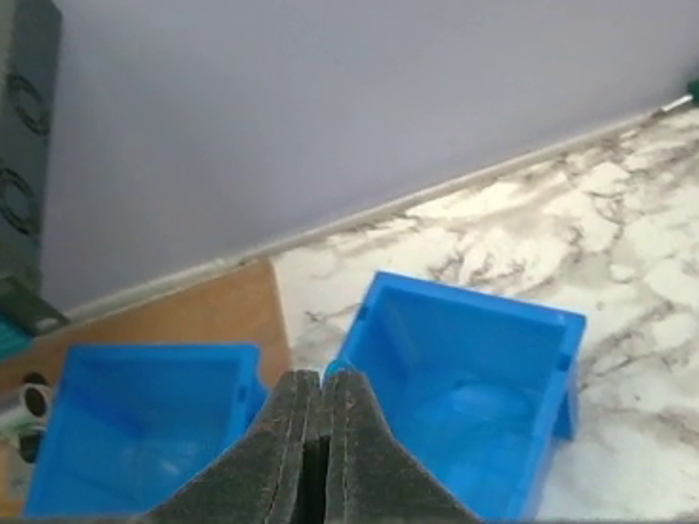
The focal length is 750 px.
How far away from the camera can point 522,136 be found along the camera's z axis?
2.316 ft

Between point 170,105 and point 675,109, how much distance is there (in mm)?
457

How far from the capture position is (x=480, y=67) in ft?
2.091

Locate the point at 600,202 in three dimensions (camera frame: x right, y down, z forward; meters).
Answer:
(0.222, -0.052, 0.661)

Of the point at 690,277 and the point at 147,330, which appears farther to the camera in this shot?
the point at 147,330

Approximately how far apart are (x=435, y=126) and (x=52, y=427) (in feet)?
1.322

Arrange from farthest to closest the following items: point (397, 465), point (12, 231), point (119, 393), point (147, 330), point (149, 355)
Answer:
point (147, 330)
point (119, 393)
point (149, 355)
point (12, 231)
point (397, 465)

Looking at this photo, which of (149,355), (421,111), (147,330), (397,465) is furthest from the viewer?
(147,330)

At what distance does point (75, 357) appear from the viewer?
54.7 centimetres

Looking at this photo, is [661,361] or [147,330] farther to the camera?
[147,330]

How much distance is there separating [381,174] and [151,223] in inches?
8.68

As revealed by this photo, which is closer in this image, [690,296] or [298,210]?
[690,296]

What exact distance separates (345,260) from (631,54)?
31.3cm

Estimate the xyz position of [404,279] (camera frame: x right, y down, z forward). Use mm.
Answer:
(39, 12, 532)

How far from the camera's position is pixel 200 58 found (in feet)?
1.907

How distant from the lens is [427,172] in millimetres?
719

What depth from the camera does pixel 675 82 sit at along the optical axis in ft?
2.273

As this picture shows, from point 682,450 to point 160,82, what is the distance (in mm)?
476

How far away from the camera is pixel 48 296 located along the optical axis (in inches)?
29.44

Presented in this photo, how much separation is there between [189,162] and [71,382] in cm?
21.7

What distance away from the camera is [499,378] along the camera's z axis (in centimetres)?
57.3

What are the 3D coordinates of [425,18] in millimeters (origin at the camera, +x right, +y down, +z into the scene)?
(60, -190, 592)

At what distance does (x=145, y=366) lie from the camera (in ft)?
1.766
